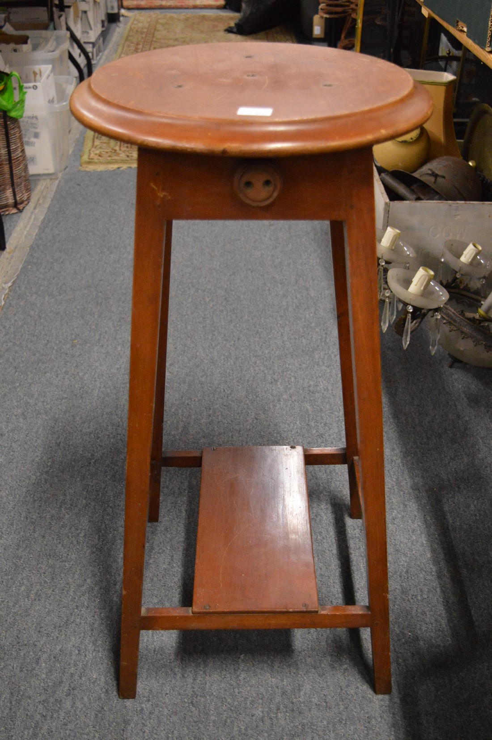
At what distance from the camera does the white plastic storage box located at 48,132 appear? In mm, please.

2798 millimeters

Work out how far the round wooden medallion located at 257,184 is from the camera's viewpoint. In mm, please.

998 millimeters

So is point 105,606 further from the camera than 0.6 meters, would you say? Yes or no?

Yes

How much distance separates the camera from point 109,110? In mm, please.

998 millimeters

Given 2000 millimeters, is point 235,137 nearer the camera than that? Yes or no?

Yes

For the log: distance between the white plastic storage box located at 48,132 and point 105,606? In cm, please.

175.8 centimeters

